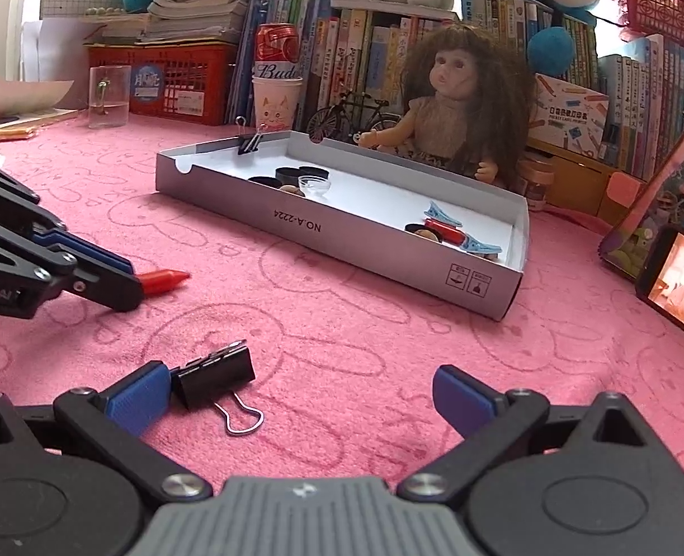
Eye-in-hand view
black binder clip in view: Yes.
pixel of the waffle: Not in the image.
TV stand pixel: Can't see any TV stand.
